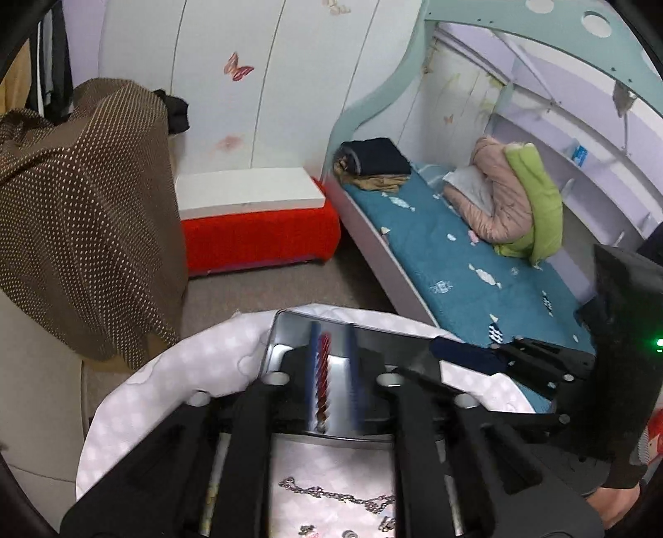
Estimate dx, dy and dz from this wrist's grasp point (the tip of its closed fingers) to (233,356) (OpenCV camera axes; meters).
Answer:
(-0.096, 0.052, 0.092)

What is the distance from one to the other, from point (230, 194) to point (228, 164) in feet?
0.791

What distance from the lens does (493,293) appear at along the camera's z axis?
83.4 centimetres

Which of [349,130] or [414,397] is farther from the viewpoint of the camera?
[349,130]

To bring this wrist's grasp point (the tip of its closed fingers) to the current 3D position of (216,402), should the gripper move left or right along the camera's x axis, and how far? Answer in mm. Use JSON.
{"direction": "left", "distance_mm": 37}

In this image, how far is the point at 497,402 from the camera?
0.778 feet

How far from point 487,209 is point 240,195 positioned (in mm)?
1134

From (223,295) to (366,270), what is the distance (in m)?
0.744

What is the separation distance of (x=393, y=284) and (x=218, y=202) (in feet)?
2.366

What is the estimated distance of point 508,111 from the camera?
1.205 meters

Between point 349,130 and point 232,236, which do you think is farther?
point 349,130

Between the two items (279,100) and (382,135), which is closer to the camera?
(279,100)

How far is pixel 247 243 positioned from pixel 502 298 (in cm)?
104.8

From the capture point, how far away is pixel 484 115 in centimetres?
129.4

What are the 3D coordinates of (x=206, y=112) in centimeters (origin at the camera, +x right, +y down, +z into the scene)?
(-52.5, -64.6, 83.0)

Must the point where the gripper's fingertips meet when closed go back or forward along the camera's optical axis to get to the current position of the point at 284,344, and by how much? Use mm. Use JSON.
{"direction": "forward", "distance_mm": 50}

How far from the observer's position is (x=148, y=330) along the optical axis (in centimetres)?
48.1

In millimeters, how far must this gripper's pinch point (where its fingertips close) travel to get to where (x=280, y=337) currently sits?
68

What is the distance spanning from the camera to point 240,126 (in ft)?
3.091

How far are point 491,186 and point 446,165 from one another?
498 millimetres

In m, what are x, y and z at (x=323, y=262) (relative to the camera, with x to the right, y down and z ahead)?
(-0.048, -0.018, 1.333)

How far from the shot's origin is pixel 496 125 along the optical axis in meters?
1.329

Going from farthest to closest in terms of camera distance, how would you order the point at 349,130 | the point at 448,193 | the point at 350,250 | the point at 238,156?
1. the point at 350,250
2. the point at 448,193
3. the point at 349,130
4. the point at 238,156

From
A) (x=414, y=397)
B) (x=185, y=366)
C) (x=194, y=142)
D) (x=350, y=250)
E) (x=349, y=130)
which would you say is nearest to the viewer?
(x=414, y=397)

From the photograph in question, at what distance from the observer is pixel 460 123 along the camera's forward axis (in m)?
1.303

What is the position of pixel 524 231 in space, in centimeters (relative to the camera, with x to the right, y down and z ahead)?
(89.3, -16.3, 92.8)

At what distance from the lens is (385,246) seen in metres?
0.906
